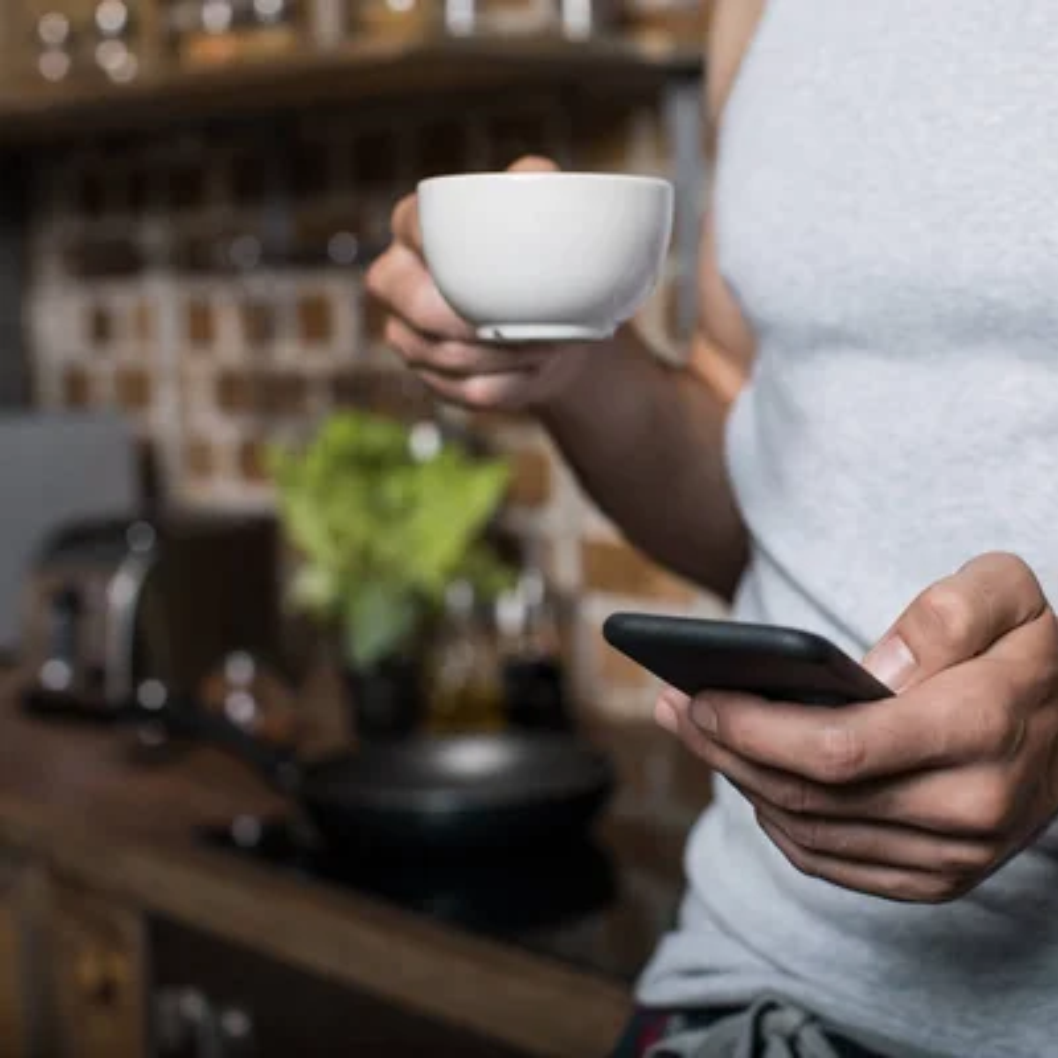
[INFO] the smartphone at <744, 659> to the glass bottle at <530, 657> straight line: 4.4 ft
[INFO] the glass bottle at <530, 657> observed depth: 8.7 ft
[INFO] the smartphone at <744, 659> camera depth: 4.4 ft
[INFO] distance between pixel <411, 11> and pixel <1006, 239>: 3.4 ft
[INFO] pixel <279, 837> → pixel <310, 400> length: 3.0 ft
